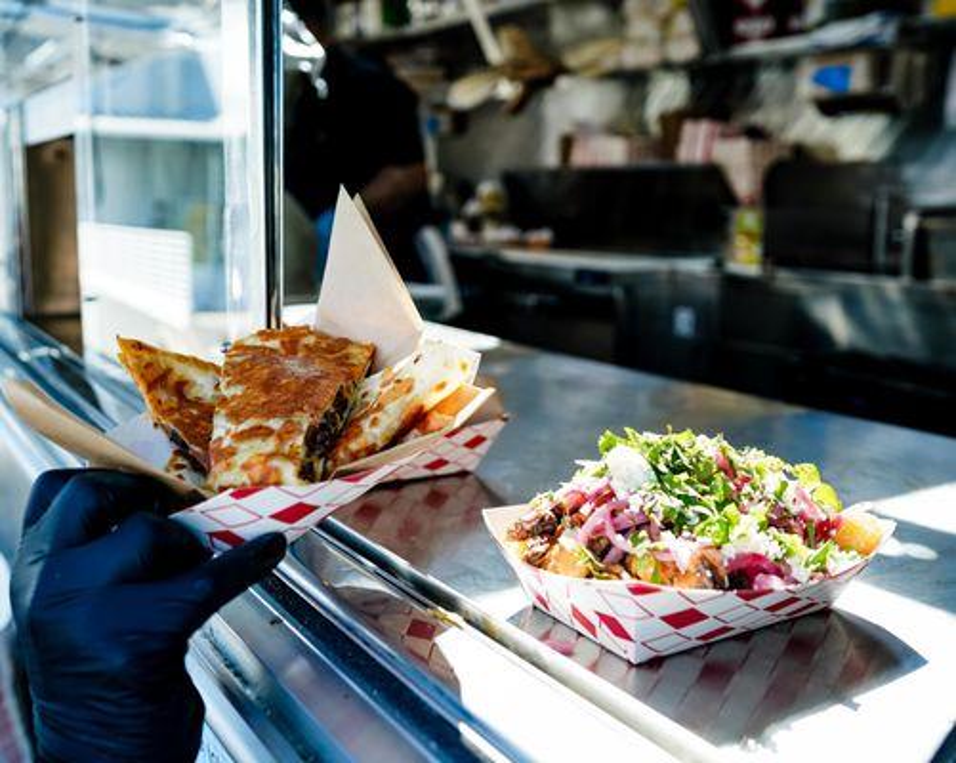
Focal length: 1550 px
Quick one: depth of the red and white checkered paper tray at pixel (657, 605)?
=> 71.4 cm
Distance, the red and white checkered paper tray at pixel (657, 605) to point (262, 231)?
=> 42.1 cm
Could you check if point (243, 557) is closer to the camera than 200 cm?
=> yes
